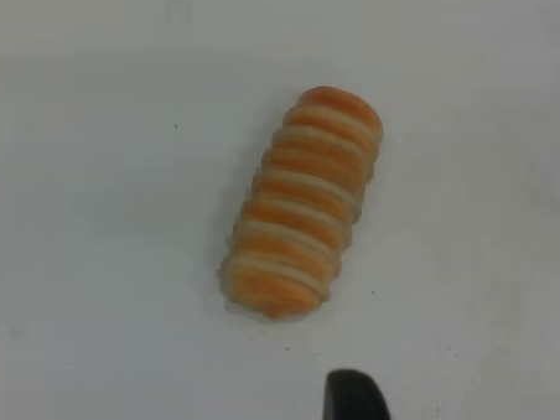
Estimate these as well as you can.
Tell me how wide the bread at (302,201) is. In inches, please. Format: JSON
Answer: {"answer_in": 2.3}
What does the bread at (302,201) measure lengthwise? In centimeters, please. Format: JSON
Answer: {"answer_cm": 13.0}
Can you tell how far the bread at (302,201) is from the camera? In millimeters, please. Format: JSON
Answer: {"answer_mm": 383}
